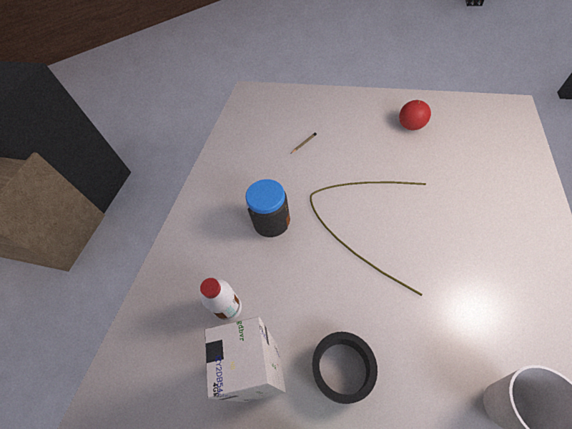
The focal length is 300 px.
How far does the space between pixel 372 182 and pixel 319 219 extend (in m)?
0.158

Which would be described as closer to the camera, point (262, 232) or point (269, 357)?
point (269, 357)

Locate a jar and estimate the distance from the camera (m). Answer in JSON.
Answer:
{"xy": [268, 207], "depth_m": 0.554}

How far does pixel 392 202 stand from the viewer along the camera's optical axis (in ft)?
2.164

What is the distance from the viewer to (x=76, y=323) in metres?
1.470

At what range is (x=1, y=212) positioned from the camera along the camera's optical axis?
127.4 centimetres

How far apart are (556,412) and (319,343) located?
31.8 cm

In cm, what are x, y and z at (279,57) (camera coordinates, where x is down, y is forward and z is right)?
(-139.1, 263.0, -5.4)

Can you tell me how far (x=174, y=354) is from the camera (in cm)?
52.8

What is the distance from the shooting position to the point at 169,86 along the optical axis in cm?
254.1

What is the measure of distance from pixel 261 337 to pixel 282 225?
29.5 cm

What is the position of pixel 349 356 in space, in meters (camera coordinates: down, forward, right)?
(0.239, 0.500, 0.107)

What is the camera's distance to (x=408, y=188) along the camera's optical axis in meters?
0.677

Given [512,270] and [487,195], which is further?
[487,195]

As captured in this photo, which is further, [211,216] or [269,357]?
[211,216]

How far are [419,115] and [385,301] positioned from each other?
0.461 meters

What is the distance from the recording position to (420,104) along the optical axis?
28.57 inches

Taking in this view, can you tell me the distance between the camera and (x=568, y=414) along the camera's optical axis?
37.4cm

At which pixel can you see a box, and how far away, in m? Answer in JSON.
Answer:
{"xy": [242, 362], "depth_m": 0.331}
